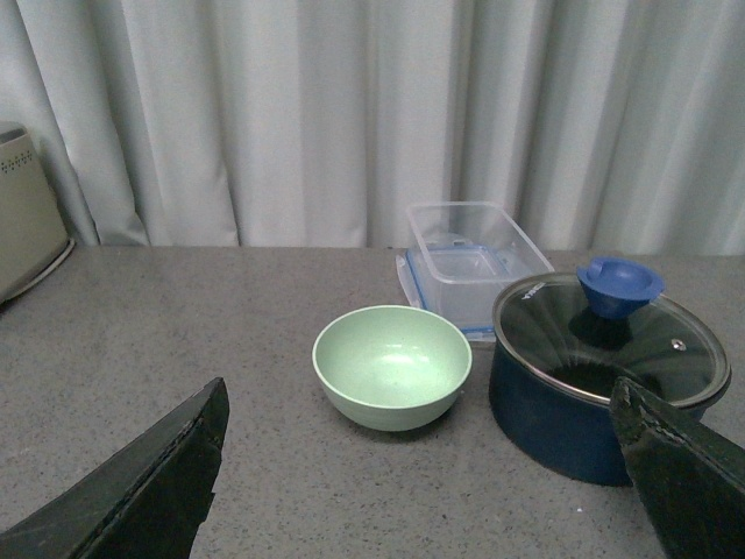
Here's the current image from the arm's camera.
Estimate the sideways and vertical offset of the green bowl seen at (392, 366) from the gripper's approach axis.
right: 1.0 cm and down: 22.7 cm

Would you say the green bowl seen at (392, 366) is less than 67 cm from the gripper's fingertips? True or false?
true

